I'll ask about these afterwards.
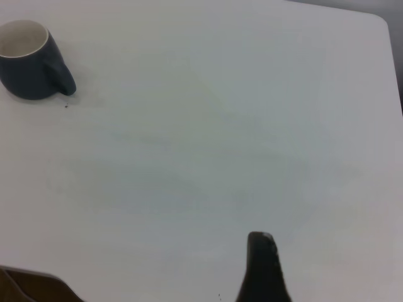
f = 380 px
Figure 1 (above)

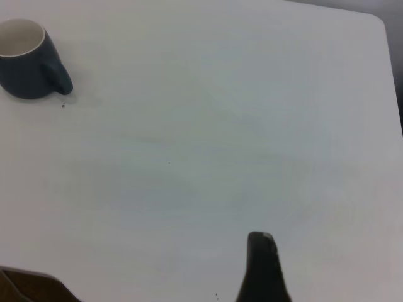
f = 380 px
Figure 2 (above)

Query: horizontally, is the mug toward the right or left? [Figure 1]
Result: left
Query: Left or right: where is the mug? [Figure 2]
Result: left
